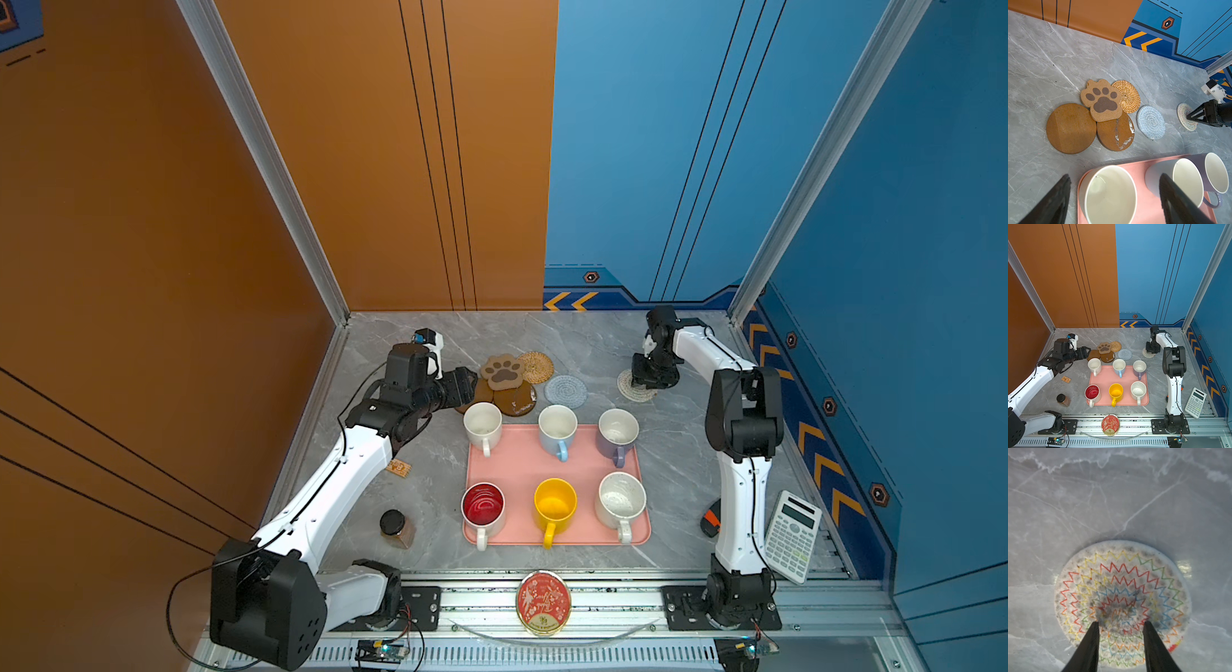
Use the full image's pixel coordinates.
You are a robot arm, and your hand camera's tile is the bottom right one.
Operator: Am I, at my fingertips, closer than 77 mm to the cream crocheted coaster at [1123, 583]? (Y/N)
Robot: Y
